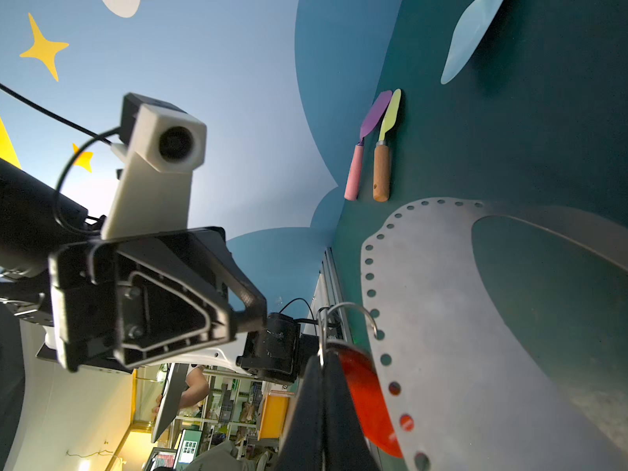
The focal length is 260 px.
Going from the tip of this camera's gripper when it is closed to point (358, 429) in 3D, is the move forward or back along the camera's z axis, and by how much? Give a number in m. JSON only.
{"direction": "back", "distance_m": 0.030}

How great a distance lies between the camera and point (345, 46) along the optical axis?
1.802 ft

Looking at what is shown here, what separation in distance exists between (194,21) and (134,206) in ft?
1.87

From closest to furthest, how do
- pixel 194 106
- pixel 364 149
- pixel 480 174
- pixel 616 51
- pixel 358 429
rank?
pixel 358 429 < pixel 616 51 < pixel 480 174 < pixel 364 149 < pixel 194 106

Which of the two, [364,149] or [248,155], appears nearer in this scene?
[364,149]

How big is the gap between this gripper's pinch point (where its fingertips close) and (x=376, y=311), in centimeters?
2.9

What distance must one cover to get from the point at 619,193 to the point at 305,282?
0.69 meters

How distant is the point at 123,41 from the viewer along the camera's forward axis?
533 mm

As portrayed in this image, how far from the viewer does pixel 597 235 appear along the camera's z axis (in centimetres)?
12.4

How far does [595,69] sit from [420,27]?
32.2 cm

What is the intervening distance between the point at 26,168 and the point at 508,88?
3.016 ft

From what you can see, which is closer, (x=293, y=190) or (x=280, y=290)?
(x=293, y=190)

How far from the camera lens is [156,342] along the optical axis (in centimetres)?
14.3

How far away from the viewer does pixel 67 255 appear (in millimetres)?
141

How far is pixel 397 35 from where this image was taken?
18.61 inches

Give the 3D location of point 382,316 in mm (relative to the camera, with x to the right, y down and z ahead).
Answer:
(27, 29, 104)

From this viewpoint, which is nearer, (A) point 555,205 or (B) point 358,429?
(B) point 358,429

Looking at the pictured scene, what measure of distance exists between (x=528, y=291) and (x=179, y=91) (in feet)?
2.23

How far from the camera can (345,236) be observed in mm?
569

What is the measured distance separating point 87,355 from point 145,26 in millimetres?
634

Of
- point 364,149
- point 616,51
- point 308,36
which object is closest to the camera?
point 616,51

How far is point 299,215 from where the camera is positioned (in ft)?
2.28

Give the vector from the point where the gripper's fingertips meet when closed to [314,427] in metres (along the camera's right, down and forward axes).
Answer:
(-0.001, 0.000, -0.031)

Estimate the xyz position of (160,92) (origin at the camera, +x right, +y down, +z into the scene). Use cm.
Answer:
(-33.8, -29.8, 57.1)

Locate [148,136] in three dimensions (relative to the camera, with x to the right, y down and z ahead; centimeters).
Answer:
(-8.7, -4.9, 13.8)

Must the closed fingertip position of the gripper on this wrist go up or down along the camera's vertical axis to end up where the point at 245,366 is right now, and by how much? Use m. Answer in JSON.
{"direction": "down", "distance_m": 0.128}

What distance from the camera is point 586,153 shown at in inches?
5.23
